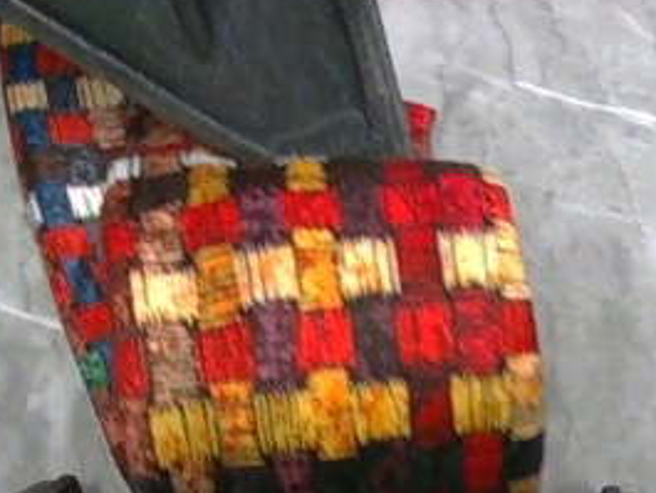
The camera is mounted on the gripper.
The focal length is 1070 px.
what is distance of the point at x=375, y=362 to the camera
113 mm
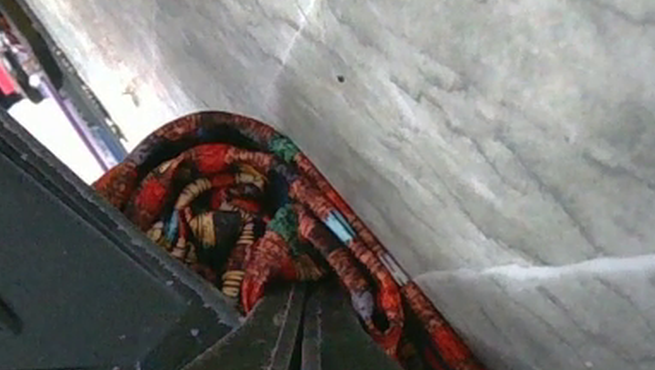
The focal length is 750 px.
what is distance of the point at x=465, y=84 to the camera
71 mm
